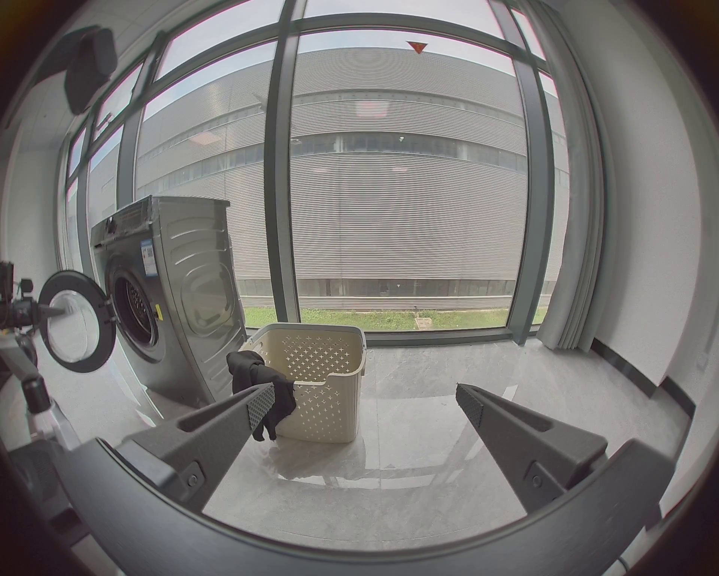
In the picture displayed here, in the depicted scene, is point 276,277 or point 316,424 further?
point 276,277

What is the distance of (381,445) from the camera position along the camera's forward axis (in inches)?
21.77

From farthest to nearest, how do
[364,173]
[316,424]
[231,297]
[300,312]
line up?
[300,312], [364,173], [231,297], [316,424]

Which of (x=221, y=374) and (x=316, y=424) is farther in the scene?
(x=221, y=374)

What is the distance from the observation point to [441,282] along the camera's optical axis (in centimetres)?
108.1

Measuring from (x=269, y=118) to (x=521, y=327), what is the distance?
6.025ft

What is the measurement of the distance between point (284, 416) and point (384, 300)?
790mm

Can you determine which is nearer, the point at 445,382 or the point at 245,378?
the point at 245,378

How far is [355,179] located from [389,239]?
35.2 centimetres

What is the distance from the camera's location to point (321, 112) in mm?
782

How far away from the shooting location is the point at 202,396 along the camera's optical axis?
55.9 cm

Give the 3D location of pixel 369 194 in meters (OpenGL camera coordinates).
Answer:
(0.046, 0.474, -0.934)

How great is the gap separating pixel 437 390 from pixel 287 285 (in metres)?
0.904

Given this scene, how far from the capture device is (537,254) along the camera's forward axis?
34.24 inches

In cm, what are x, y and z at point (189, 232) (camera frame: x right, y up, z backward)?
(-58.3, 18.8, -52.1)

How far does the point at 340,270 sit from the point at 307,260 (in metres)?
0.191

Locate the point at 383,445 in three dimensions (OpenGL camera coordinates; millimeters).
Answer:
(81, -541, -553)

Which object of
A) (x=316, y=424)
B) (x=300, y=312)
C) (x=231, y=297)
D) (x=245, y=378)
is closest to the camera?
(x=245, y=378)

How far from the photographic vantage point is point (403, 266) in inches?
41.42

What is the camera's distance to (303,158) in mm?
876

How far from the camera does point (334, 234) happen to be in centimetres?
100.6

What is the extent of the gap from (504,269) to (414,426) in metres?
1.034

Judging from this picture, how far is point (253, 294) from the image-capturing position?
1113 mm
